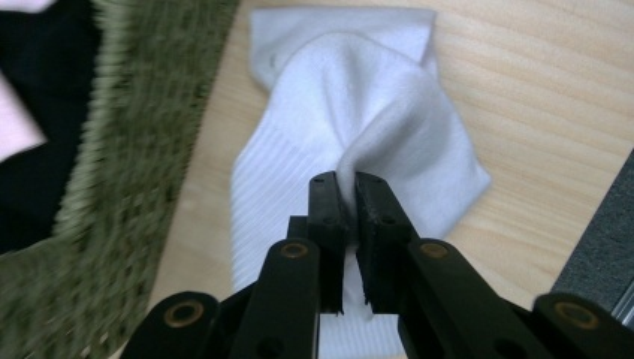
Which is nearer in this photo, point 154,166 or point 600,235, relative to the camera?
point 154,166

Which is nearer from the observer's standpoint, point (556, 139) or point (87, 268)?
point (87, 268)

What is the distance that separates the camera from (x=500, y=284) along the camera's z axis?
159 millimetres

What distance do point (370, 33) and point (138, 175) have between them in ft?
0.348

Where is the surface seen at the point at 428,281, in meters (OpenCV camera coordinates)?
(0.021, 0.019, 0.061)

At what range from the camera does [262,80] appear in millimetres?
156

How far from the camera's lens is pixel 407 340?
0.072 m

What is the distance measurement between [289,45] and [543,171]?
0.128 m

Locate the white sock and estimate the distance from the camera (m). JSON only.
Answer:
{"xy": [359, 118], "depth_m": 0.116}

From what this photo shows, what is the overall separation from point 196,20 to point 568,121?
0.164 m

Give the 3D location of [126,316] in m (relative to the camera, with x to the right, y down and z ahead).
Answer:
(-0.100, 0.072, 0.170)

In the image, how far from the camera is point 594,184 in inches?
5.72

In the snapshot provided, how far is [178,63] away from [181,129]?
0.107 ft

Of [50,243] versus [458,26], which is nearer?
[50,243]

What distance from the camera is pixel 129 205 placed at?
0.437ft

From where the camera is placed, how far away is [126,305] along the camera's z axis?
6.52 inches

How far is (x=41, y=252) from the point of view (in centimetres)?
9.9

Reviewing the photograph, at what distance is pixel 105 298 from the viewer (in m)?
0.145
